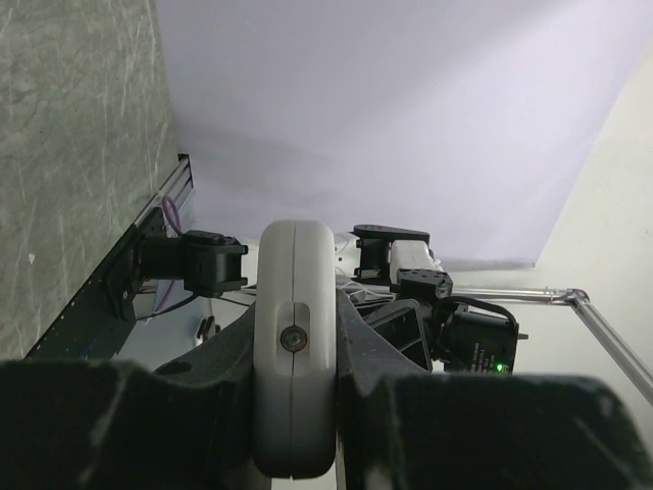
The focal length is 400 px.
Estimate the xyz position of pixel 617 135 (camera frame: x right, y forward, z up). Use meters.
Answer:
(0.632, 0.853, 0.243)

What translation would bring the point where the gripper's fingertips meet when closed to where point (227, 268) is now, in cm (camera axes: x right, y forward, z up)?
(-12.8, 39.5, -1.1)

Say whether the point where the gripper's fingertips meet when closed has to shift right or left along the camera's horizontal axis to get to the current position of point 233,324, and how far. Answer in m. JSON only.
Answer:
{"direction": "left", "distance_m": 0.018}

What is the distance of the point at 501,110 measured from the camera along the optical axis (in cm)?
79.3

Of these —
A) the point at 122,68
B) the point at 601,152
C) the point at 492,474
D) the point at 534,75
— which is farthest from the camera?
the point at 601,152

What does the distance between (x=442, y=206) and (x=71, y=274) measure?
744 mm

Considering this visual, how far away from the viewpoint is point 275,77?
0.722 metres

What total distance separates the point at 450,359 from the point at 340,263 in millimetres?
314

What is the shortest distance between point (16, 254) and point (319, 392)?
0.374 m

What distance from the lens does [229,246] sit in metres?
0.538

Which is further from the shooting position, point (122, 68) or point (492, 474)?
point (122, 68)

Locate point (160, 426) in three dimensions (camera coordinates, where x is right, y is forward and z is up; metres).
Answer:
(-0.019, 0.047, -0.021)

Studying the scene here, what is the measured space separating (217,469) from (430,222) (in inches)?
36.31

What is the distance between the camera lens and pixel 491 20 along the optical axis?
0.694m

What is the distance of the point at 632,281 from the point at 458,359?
1113 millimetres

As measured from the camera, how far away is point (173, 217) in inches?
28.27

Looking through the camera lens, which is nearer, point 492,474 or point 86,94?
point 492,474

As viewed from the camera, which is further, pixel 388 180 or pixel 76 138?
pixel 388 180

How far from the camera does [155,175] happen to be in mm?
647

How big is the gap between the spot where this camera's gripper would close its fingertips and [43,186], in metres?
0.350

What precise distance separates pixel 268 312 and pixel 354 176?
0.793m

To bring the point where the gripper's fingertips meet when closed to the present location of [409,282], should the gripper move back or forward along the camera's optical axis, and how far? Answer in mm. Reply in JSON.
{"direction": "forward", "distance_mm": 247}

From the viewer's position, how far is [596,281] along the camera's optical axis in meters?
1.114

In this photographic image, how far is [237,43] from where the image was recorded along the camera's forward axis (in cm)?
68.4

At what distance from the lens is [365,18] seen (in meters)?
0.677

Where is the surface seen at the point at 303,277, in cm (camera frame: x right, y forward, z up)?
(-0.5, 8.4, -0.6)

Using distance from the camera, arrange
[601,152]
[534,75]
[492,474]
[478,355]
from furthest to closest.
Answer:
1. [601,152]
2. [534,75]
3. [478,355]
4. [492,474]
